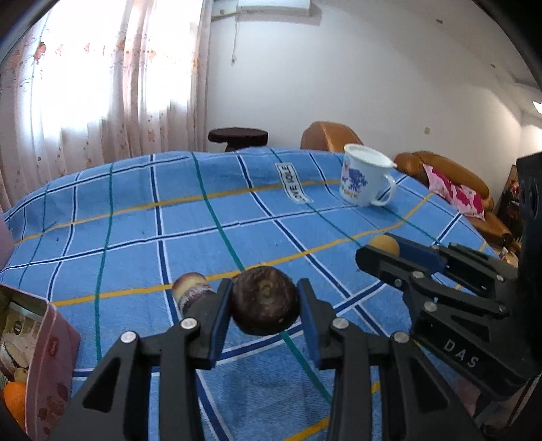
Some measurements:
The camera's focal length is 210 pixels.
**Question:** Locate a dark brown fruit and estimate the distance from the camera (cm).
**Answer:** (x=264, y=300), 10 cm

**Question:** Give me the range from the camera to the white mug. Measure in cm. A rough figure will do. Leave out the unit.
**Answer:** 33

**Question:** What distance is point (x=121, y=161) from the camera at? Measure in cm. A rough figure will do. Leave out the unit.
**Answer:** 29

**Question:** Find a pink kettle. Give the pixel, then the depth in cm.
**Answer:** Not visible

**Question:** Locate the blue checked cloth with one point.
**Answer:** (x=136, y=237)

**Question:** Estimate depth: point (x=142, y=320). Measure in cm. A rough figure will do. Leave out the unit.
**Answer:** 14

